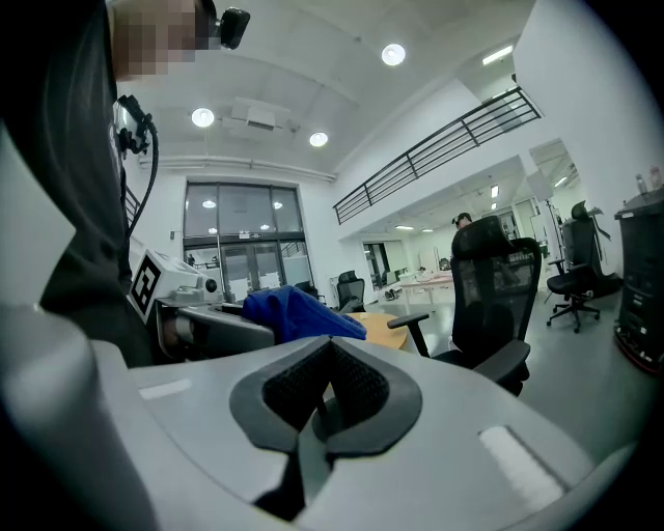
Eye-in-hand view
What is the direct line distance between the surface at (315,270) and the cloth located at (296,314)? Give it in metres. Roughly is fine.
4.8 meters or so.

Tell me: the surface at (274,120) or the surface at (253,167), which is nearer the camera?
the surface at (274,120)

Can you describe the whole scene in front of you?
I see a bright, white-walled indoor workspace with round ceiling lights, a dark-framed glass entrance and an upper level with a black railing. Several black office chairs stand around, and a blue cloth lies near a light wooden surface. A person in dark clothing is close by on the left, and another person is partly visible in the background behind a chair.

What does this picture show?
It shows a wide-angle view past a dark gripper into an open office-like room with black chairs, a blue cloth and a person standing close on the left.

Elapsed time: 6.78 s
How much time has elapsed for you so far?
6.78 seconds have elapsed.

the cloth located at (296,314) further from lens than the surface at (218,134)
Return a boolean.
False

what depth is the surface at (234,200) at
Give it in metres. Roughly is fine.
4.1 meters.

